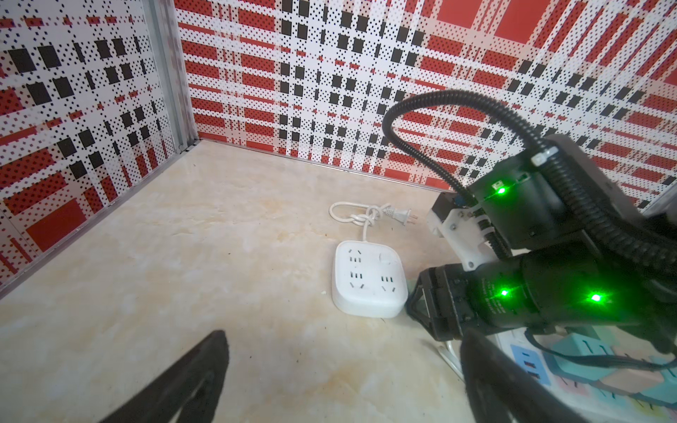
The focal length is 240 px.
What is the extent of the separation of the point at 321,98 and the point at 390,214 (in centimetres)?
29.1

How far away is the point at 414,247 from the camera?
42.1 centimetres

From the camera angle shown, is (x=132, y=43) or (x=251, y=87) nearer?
(x=132, y=43)

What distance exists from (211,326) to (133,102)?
1.377 feet

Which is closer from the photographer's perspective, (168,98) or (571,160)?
(571,160)

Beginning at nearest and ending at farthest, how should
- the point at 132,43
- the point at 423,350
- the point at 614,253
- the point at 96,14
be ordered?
1. the point at 614,253
2. the point at 423,350
3. the point at 96,14
4. the point at 132,43

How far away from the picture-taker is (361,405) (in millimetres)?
235

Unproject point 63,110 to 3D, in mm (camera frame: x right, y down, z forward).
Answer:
(-384, -127, 326)

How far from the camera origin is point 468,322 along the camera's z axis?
0.745ft

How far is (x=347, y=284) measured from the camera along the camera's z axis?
11.81 inches

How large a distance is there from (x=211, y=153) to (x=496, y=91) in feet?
2.055

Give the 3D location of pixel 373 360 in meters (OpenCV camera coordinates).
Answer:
(0.034, 0.160, 0.269)

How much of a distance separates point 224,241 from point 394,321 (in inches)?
10.27

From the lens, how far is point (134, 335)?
0.790 feet

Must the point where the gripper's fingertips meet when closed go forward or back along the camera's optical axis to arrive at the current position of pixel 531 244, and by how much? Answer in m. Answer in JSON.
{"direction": "forward", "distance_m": 0.079}

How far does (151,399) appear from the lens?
0.200 feet

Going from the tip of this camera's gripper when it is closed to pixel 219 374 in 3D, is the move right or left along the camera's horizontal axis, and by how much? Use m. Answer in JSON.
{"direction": "left", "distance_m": 0.046}

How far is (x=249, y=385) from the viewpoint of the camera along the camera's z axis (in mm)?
229

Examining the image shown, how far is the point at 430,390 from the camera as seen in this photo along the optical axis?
0.257 meters

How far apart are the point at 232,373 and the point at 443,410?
0.217 meters

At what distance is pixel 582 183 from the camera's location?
14.8 centimetres

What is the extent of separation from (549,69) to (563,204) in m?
0.493

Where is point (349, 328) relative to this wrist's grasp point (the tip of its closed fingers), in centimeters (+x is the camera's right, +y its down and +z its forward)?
(0.8, 8.5, 19.6)

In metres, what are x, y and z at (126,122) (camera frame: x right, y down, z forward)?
(-0.389, -0.145, 0.424)

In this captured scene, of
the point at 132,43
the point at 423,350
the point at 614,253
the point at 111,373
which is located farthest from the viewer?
the point at 132,43

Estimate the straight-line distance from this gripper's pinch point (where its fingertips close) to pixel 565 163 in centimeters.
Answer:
17.2

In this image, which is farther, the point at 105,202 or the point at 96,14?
the point at 105,202
